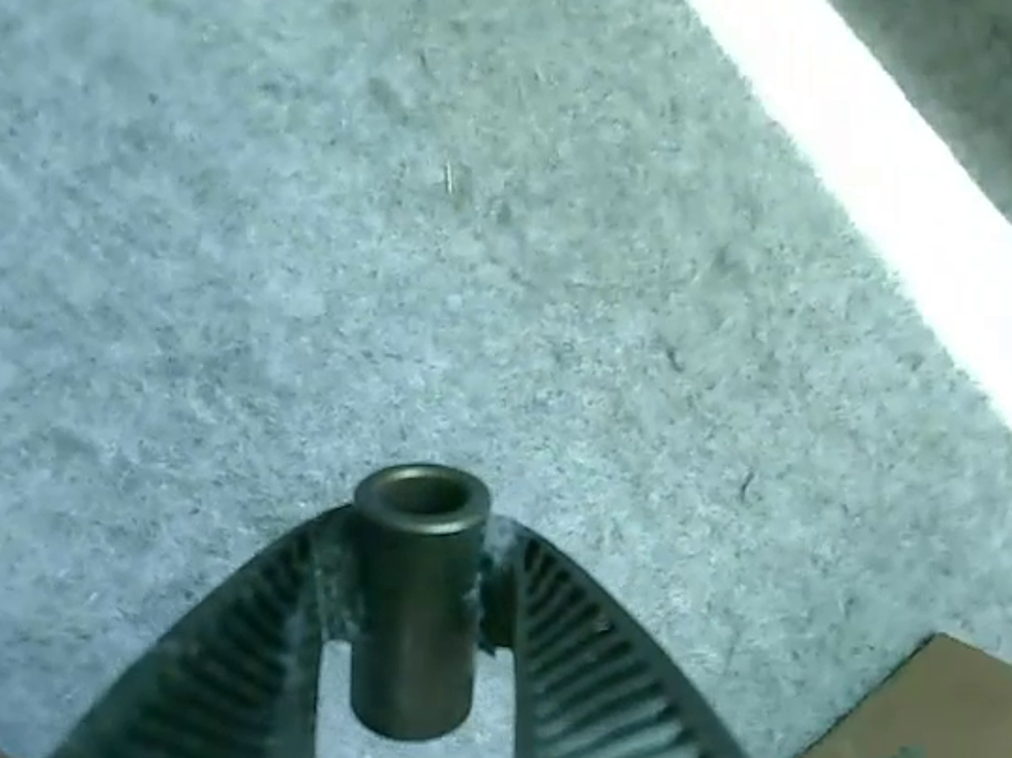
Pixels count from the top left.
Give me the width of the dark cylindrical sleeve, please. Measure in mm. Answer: 18 millimetres
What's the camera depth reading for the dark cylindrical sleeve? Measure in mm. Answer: 114 millimetres
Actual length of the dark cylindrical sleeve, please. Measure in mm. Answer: 39 millimetres
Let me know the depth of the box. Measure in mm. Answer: 212 millimetres
